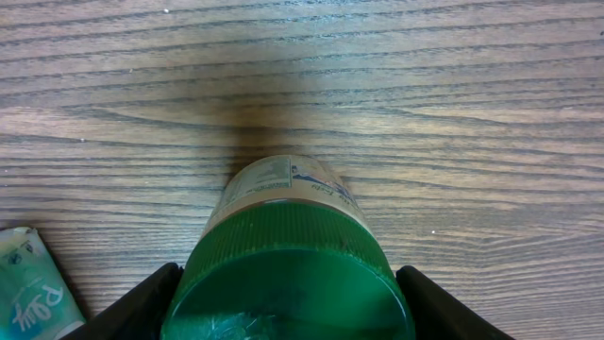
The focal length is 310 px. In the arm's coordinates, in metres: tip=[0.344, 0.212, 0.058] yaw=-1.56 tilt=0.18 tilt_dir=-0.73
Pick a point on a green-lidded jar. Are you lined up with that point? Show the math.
Green-lidded jar: pixel (288, 278)
Going straight down, the gripper lands at: (298, 281)
Error right in the picture ≈ -0.004 m
Error up in the picture ≈ 0.013 m
Picture right, in the arm's axes = (cos(yaw), sin(yaw)) = (cos(-1.56), sin(-1.56)) = (0.011, -1.000)
Picture up, in the arm's axes = (-sin(yaw), cos(yaw)) = (1.000, 0.011)
Move = error right × picture right + error up × picture up = -0.004 × (0.011, -1.000) + 0.013 × (1.000, 0.011) = (0.013, 0.004) m
Goal = tip + move = (0.344, 0.212) + (0.013, 0.004) = (0.357, 0.216) m
Length of the move = √(0.013² + 0.004²) = 0.014 m
Lined up (within 0.02 m)? 0.014 < 0.02, so yes
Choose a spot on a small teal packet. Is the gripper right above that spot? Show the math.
Small teal packet: pixel (41, 315)
Going straight down, the gripper lands at: (298, 281)
Error right in the picture ≈ -0.110 m
Error up in the picture ≈ -0.042 m
Picture right, in the arm's axes = (cos(yaw), sin(yaw)) = (cos(-1.56), sin(-1.56)) = (0.011, -1.000)
Picture up, in the arm's axes = (-sin(yaw), cos(yaw)) = (1.000, 0.011)
Move = error right × picture right + error up × picture up = -0.110 × (0.011, -1.000) + (-0.042) × (1.000, 0.011) = (-0.043, 0.110) m
Goal = tip + move = (0.344, 0.212) + (-0.043, 0.110) = (0.301, 0.322) m
Length of the move = √((-0.043)² + 0.110²) = 0.118 m
Lined up (within 0.02 m)? 0.118 ≥ 0.02, so no
